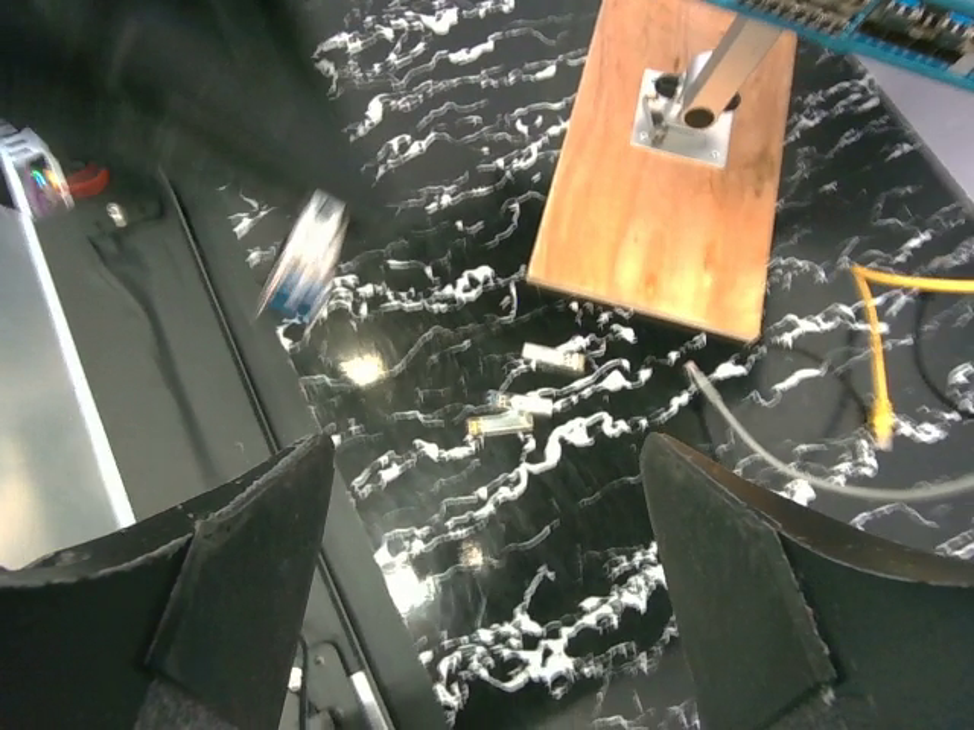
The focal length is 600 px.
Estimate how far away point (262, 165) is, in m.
0.59
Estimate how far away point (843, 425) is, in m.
0.55
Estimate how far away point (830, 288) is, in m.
0.59
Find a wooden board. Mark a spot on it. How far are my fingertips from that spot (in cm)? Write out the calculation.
Where the fingertips would meet: at (485, 449), depth ≈ 14.9 cm
Wooden board: at (658, 234), depth ≈ 57.6 cm
Ahead = object depth - fingertip depth = 57.6 - 14.9 = 42.7 cm
Right of the fingertips ≈ 16.2 cm
Down from the fingertips ≈ -15.2 cm
Straight-line distance = √(ahead² + right² + down²) = √(42.7² + 16.2² + (-15.2)²) = 48.1 cm
